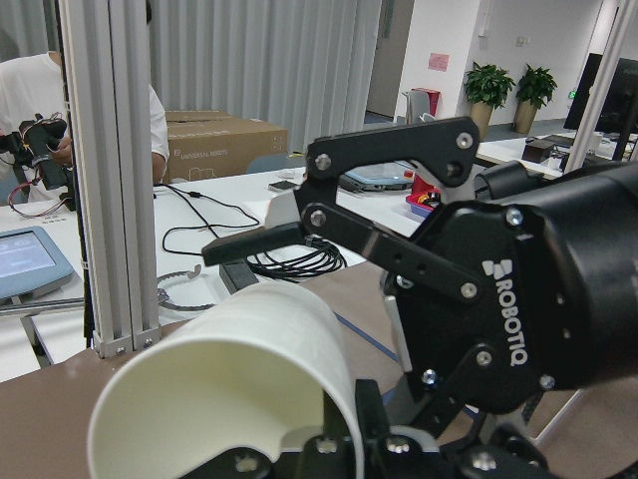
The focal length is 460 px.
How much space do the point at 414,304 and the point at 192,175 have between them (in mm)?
2888

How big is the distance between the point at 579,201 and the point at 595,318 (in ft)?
0.132

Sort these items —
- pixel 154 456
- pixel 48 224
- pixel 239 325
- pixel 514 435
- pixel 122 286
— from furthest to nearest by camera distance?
pixel 48 224 > pixel 122 286 > pixel 514 435 > pixel 154 456 > pixel 239 325

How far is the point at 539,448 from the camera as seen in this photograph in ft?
1.520

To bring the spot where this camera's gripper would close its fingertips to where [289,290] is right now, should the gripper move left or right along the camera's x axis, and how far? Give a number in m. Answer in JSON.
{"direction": "left", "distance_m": 0.025}

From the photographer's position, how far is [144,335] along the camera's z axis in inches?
20.20

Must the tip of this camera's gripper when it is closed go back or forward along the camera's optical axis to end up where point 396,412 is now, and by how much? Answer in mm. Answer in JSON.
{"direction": "forward", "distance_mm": 24}

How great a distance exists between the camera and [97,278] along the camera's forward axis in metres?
0.455

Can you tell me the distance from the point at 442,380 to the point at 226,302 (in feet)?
0.275

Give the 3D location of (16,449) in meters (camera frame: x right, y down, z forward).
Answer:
(-0.262, 0.179, 0.394)

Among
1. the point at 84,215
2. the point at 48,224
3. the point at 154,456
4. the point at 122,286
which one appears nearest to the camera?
the point at 154,456

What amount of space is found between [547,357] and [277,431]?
4.17 inches

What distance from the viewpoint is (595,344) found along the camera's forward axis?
0.475 feet

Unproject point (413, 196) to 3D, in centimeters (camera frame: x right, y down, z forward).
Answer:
(25.6, -12.7, 129.0)

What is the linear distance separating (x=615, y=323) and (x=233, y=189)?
47.00 inches

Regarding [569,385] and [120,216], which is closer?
[569,385]

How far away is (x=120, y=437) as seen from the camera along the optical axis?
144 millimetres

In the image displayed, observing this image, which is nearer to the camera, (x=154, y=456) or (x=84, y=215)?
(x=154, y=456)

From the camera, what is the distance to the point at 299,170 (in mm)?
1507

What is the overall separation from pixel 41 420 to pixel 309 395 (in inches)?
14.16

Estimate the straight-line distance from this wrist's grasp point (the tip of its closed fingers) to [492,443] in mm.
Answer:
59

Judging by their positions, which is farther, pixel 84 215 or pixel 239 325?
pixel 84 215

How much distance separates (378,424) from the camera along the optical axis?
0.127 m

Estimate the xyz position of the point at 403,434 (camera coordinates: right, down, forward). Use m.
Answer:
(0.022, 0.052, 0.124)

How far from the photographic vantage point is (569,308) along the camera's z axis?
14.8 cm

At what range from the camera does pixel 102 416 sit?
0.135 meters

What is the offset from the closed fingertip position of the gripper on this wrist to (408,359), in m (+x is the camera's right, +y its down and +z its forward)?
(0.020, -0.014, 0.010)
